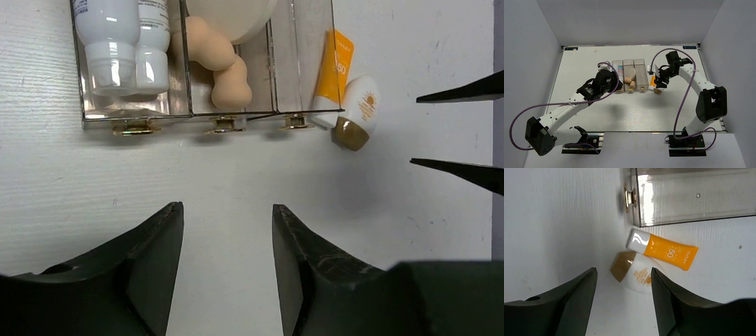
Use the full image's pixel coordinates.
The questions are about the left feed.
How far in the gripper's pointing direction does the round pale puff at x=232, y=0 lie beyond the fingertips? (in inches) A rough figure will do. 9 inches forward.
